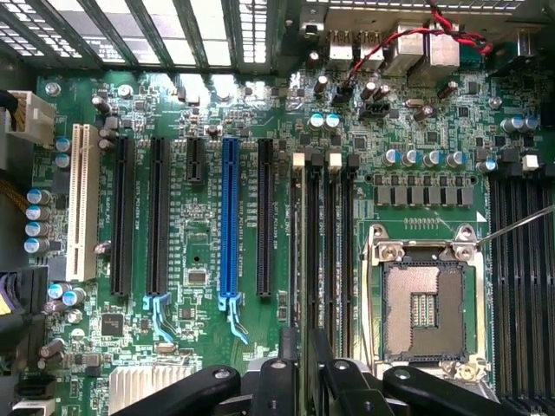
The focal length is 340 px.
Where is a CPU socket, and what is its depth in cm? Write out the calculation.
Pixel: (426, 304)
Edges: (361, 303), (485, 303)
Span in the image = 485 − 361 = 124 px
True span ≈ 7.8 cm
Distance = focal length × true span / span in the image = 340 × 7.8 / 124 = 21.4 cm
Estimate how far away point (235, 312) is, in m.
0.19
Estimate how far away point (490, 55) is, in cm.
21.3
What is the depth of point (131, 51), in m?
0.19
